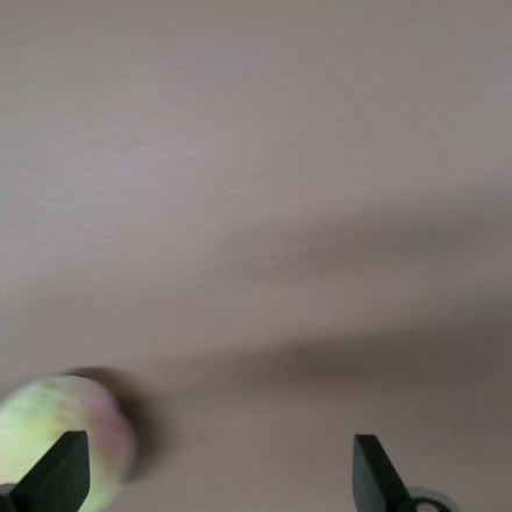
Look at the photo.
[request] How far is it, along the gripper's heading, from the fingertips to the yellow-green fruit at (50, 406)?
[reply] Close to 2.7 inches.
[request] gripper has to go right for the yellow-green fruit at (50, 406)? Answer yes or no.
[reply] No.
